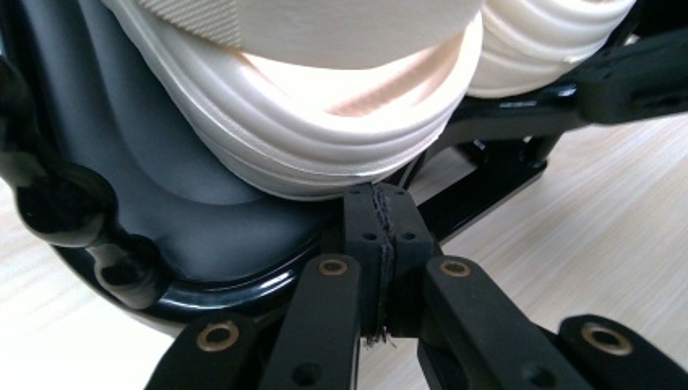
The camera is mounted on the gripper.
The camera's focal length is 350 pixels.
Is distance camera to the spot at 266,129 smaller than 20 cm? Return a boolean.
True
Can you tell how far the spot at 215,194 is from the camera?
From the lens, the spot at 215,194 is about 0.119 m away.
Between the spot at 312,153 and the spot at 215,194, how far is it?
The spot at 215,194 and the spot at 312,153 are 0.038 m apart.
